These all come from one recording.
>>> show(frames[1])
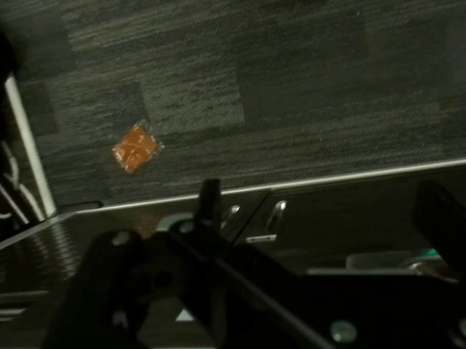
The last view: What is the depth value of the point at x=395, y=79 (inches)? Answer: 34.3
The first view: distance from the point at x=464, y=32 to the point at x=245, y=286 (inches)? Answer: 38.3
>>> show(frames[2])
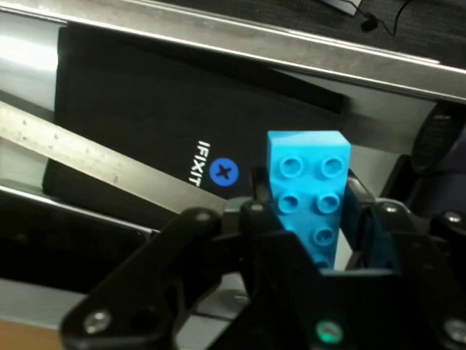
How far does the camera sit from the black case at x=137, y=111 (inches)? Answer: 10.9
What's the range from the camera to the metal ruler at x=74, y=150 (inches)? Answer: 11.1
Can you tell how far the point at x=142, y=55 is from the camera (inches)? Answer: 10.5
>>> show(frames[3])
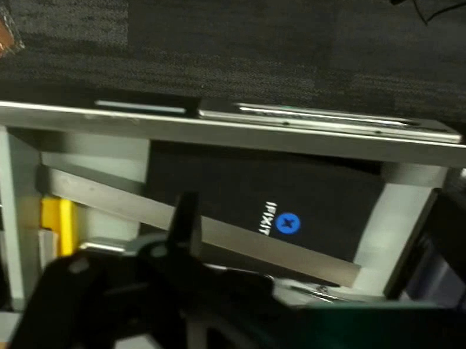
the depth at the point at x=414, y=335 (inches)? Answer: 3.4
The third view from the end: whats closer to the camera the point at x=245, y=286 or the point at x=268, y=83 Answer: point at x=245, y=286
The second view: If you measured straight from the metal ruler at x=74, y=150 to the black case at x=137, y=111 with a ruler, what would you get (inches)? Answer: 2.3
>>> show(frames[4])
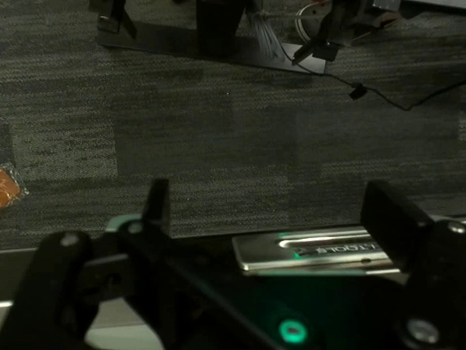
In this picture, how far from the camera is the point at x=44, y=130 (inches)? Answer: 43.7
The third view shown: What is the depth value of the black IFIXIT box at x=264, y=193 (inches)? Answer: 15.3
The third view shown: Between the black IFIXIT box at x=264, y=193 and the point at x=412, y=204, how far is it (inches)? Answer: 5.7
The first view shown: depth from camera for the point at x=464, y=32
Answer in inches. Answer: 31.8
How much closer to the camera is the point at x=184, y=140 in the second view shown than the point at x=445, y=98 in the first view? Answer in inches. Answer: 22.2
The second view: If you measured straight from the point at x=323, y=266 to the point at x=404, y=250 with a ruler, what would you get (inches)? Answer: 2.6
